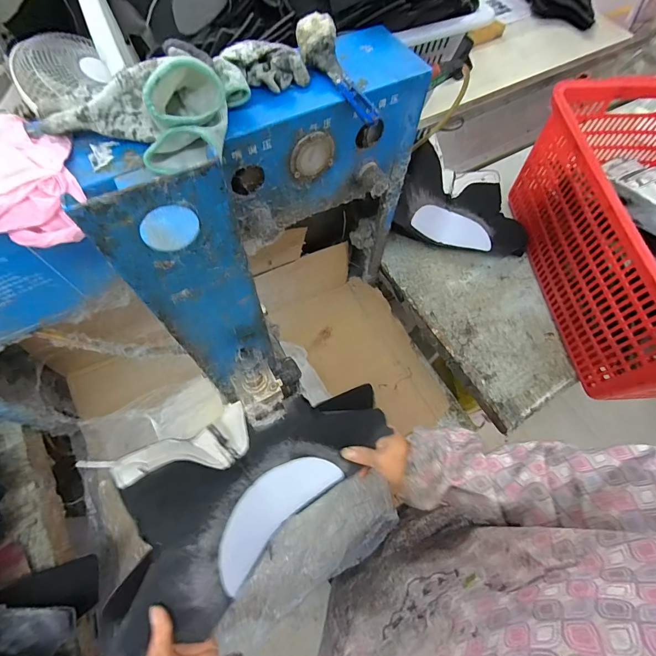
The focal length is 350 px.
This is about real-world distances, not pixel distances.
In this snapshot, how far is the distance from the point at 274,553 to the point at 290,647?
688 millimetres

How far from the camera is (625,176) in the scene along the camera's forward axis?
29.02 inches

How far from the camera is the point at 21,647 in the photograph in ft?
1.353

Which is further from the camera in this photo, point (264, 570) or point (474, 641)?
point (264, 570)

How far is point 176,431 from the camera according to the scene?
65.1 cm

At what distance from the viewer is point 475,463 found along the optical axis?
1.280 ft

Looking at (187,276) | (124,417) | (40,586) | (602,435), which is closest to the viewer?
(187,276)

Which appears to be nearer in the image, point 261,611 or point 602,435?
point 261,611

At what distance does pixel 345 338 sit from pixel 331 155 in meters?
0.398

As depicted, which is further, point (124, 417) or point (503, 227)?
point (503, 227)

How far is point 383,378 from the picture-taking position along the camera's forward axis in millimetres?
718

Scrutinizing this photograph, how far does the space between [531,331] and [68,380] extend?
2.891 ft

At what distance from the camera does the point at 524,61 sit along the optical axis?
3.734 feet

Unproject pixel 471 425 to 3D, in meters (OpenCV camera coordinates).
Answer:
(0.279, 0.189, 0.686)

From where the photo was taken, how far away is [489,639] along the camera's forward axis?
21.4 cm

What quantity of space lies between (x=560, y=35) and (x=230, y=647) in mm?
1744

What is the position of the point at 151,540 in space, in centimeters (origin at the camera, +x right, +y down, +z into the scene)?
(-18.9, 22.7, 37.7)

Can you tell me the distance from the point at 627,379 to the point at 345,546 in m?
0.523

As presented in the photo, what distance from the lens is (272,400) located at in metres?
0.311

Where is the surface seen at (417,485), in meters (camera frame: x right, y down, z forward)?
(0.102, 0.179, 0.399)

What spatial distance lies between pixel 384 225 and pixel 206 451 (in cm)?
45.3

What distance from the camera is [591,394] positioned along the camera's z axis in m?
0.627

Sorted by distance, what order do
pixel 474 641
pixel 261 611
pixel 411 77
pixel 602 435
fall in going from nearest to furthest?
pixel 474 641, pixel 411 77, pixel 261 611, pixel 602 435
